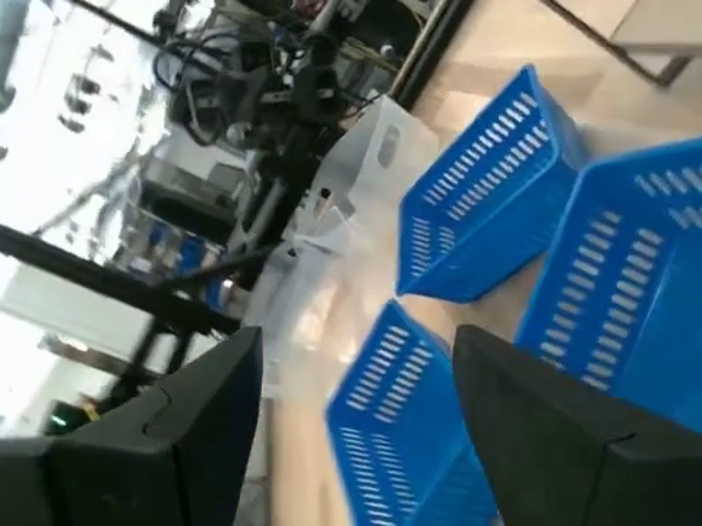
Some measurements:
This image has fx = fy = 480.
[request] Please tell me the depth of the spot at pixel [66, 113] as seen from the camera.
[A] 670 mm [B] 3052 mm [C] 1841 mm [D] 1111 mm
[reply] [B]
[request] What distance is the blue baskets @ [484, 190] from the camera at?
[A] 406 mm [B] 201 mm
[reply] [A]
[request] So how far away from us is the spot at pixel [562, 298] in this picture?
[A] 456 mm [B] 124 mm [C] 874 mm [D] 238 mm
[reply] [D]
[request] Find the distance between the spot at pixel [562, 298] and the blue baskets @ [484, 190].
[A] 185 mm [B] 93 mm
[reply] [A]
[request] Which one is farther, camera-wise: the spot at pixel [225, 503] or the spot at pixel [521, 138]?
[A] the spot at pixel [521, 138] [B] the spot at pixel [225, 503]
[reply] [A]
